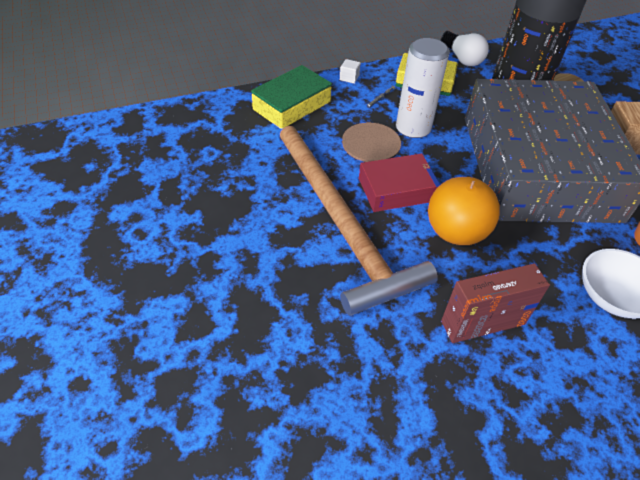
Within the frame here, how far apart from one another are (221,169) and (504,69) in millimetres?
444

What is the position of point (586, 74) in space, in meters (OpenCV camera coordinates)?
(0.458, -0.285, 0.919)

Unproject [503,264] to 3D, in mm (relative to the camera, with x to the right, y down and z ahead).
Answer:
(221, 30, 643)

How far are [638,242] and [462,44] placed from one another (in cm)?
43.0

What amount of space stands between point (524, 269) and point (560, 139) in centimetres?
23.8

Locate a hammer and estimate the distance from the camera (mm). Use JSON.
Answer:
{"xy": [357, 239], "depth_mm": 629}

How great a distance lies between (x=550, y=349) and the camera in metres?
0.570

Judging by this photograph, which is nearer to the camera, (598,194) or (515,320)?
(515,320)

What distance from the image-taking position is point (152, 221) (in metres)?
0.670

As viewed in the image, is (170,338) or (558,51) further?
(558,51)

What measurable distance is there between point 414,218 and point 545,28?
1.046 feet

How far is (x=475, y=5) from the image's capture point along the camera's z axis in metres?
3.042

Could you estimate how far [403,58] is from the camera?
0.879 meters

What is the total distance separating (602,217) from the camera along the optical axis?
26.93 inches

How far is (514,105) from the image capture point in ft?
2.401

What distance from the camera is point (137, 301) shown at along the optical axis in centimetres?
59.3

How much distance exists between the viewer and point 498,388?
1.770 feet

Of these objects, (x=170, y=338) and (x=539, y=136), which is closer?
(x=170, y=338)

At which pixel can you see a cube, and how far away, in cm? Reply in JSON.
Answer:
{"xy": [349, 71], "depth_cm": 86.4}
